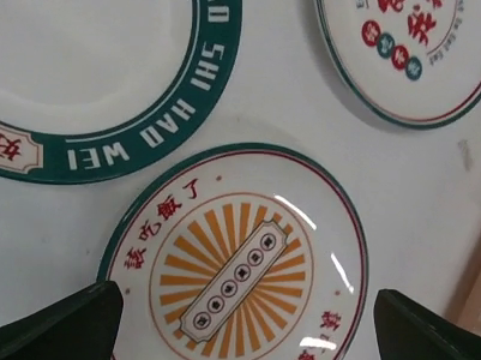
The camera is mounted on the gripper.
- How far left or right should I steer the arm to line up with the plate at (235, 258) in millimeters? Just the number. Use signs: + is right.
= -14
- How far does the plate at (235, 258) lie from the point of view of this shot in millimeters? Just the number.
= 318
